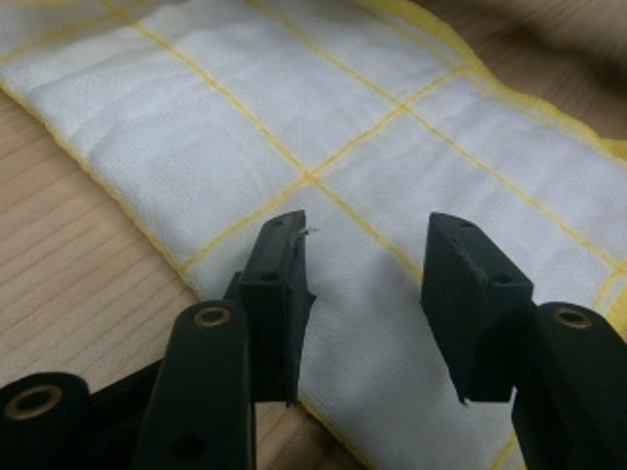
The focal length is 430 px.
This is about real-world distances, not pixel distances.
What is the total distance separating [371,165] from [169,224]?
0.065 meters

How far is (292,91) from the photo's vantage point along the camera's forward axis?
15.4 cm

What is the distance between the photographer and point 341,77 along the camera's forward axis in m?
0.162

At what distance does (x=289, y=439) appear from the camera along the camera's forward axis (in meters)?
0.094

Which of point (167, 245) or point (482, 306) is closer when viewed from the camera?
point (482, 306)

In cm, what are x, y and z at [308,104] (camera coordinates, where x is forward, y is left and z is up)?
(15.1, 0.2, 4.6)

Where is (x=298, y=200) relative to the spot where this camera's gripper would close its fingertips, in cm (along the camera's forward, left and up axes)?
(1.6, 1.8, 1.8)

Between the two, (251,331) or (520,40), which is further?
(520,40)

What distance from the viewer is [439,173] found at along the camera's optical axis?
0.463 ft

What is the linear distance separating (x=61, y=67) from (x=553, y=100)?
0.183 m

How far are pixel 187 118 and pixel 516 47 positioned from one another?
0.149 meters

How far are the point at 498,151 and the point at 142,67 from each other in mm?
127

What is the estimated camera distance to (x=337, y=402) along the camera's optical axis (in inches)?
3.85

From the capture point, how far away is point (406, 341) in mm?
108

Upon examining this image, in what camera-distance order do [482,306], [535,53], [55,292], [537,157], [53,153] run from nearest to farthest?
[482,306] < [55,292] < [53,153] < [537,157] < [535,53]

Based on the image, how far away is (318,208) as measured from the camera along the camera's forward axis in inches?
5.05

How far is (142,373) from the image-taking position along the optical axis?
0.217ft

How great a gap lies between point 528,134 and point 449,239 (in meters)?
0.097

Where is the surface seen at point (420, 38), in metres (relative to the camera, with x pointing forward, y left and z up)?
(0.183, -0.047, 0.086)

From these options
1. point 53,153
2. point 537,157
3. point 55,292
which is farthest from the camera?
point 537,157

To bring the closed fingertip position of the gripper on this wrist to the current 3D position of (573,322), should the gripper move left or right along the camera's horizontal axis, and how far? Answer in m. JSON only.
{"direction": "right", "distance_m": 0.028}

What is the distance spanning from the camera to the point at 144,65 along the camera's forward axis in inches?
5.73

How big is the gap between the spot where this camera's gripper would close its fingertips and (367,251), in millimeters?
10

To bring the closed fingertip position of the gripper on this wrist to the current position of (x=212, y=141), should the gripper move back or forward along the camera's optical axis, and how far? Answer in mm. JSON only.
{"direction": "forward", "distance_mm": 23}

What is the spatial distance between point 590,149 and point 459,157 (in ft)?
0.171

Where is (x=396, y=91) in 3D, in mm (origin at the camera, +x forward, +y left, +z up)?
(161, -32, 55)

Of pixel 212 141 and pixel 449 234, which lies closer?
pixel 449 234
